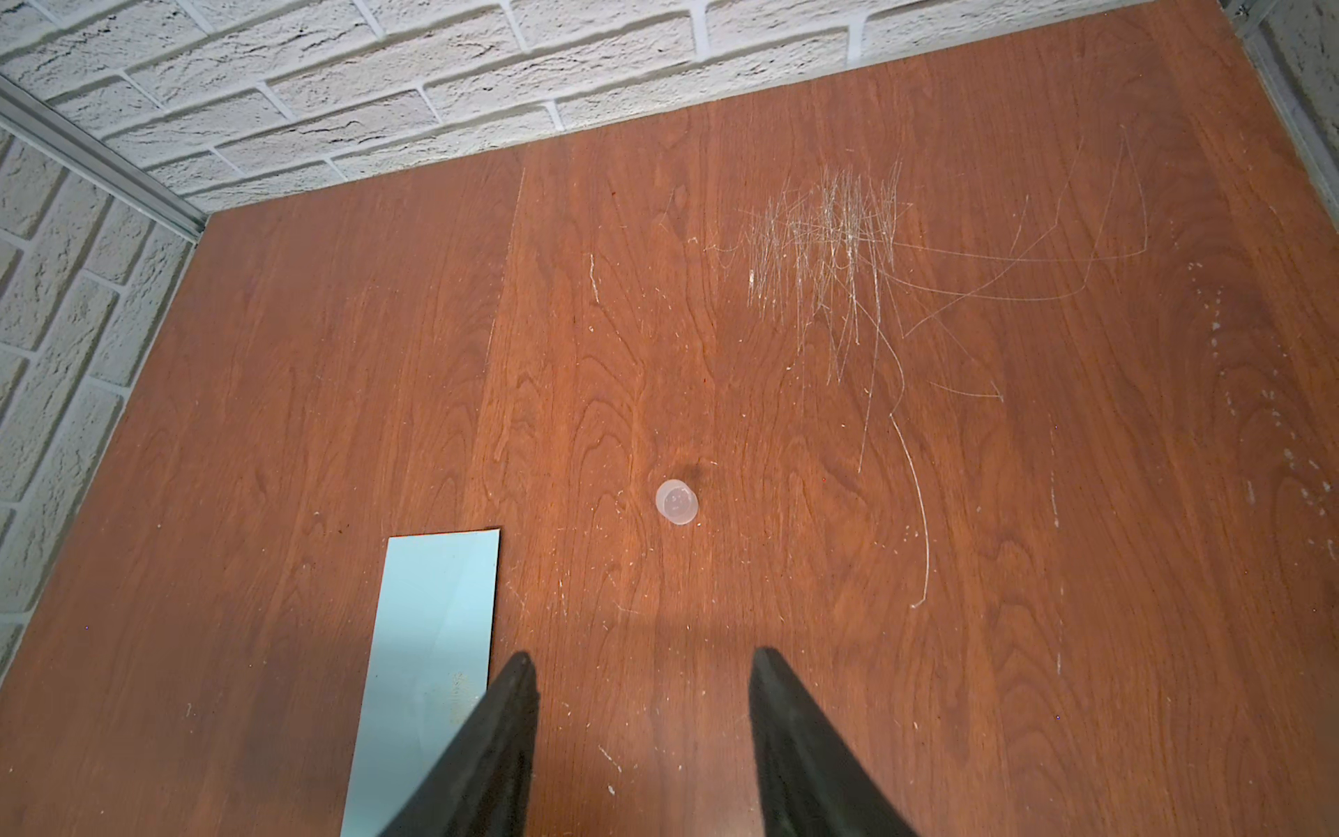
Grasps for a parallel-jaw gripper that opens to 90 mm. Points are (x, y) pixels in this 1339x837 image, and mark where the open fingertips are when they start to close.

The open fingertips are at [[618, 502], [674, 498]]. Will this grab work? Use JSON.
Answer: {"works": false, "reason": "finger_hits_object"}

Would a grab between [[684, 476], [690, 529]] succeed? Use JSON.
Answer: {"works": true}

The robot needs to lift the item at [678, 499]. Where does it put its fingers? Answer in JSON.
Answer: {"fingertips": [[659, 529], [699, 478]]}

